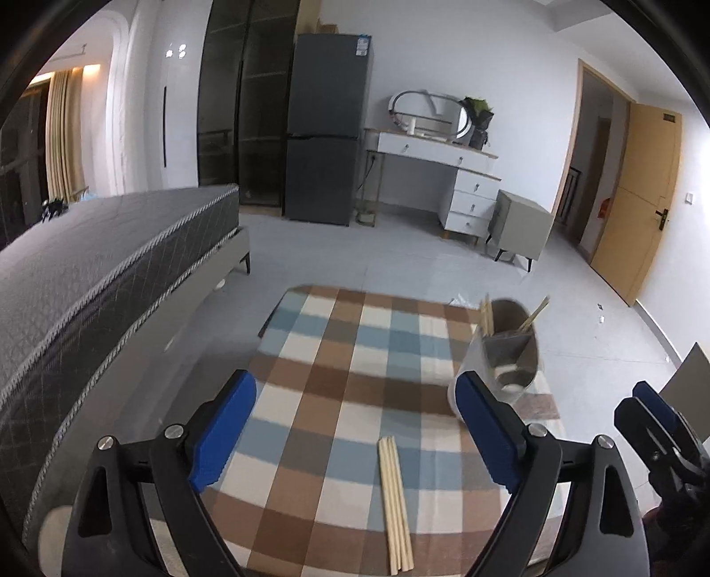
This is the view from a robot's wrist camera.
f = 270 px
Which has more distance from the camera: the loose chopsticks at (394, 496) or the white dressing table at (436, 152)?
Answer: The white dressing table
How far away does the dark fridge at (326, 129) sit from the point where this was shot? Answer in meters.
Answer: About 1.486 m
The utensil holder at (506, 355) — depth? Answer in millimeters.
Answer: About 362 mm
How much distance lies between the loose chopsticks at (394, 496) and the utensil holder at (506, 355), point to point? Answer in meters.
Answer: About 0.256 m
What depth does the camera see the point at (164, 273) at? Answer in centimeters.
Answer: About 67.9 cm
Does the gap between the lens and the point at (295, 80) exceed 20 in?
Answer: Yes
